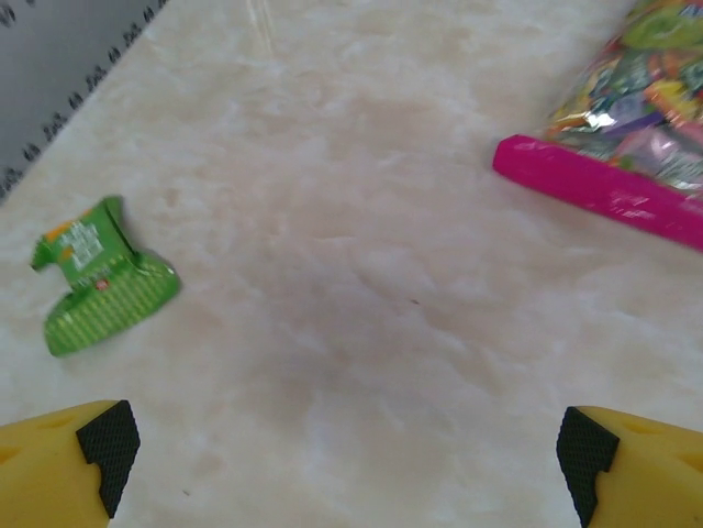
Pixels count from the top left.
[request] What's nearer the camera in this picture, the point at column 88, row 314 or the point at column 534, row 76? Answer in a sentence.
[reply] Measured from the camera, the closer of the point at column 88, row 314 and the point at column 534, row 76 is the point at column 88, row 314.
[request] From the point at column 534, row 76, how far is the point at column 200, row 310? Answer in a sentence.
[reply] The straight-line distance between the point at column 534, row 76 and the point at column 200, row 310 is 0.258 metres.
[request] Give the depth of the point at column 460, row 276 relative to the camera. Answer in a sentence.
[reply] In this image, the depth of the point at column 460, row 276 is roughly 0.227 metres.
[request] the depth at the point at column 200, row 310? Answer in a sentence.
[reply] The depth at the point at column 200, row 310 is 0.230 metres.
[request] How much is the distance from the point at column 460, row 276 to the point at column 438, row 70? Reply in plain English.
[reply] Straight-line distance, the point at column 460, row 276 to the point at column 438, row 70: 0.155 metres.
